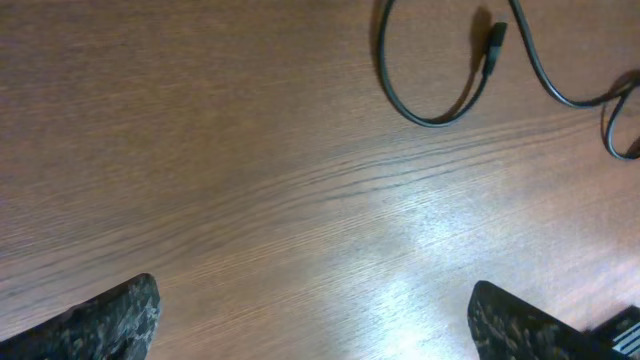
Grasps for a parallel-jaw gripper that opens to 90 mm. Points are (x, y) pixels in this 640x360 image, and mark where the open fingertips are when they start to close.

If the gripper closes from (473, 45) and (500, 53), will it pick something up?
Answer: Yes

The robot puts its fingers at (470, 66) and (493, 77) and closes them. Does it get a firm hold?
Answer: Yes

